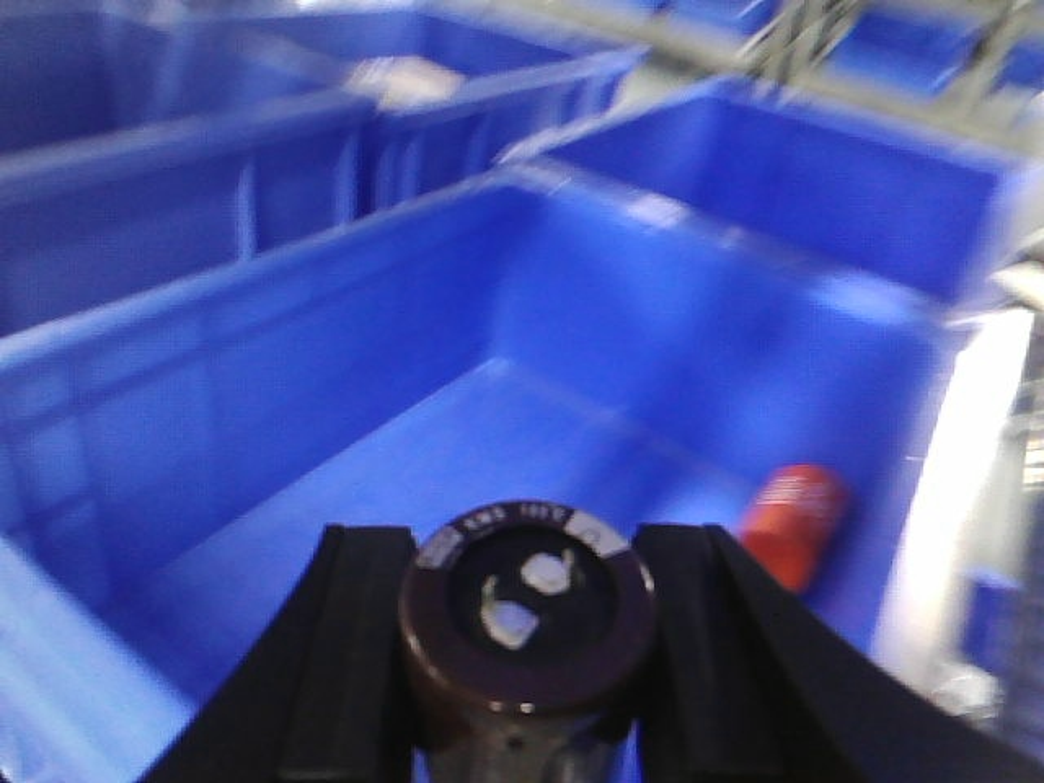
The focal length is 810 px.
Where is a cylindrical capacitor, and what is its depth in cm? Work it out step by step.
Pixel: (527, 619)
Edge pixels: (406, 641), (651, 641)
Apparent size = 651 - 406 = 245 px
Physical size ≈ 2.5 cm
Distance = focal length × physical size / apparent size = 810 × 2.5 / 245 = 8.3 cm
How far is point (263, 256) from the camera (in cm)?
38.9
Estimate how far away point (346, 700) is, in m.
0.076
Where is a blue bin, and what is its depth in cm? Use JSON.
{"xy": [501, 338], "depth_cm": 60.0}
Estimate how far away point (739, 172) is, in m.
0.841
